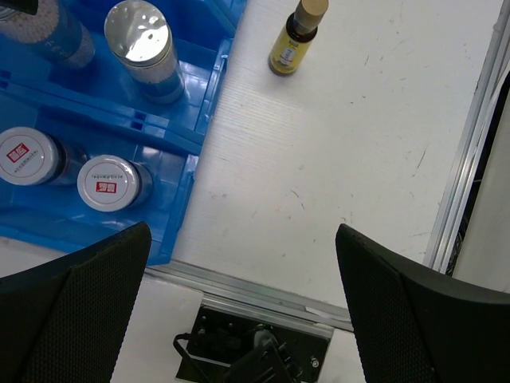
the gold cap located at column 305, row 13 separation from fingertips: 10 inches
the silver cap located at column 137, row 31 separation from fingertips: 9 inches
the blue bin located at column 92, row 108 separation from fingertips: 10 inches
